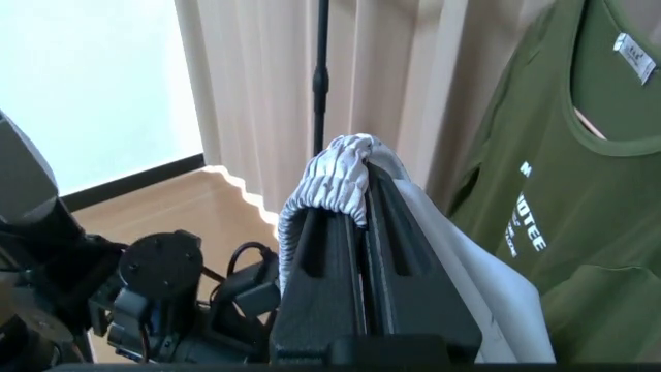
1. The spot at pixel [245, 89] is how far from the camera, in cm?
109.9
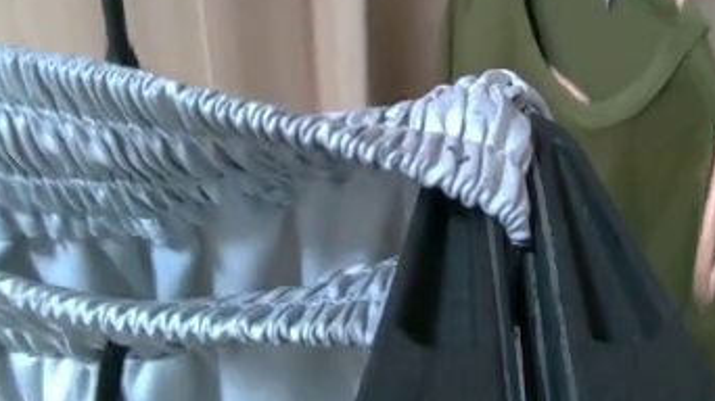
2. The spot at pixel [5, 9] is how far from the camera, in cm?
88.6
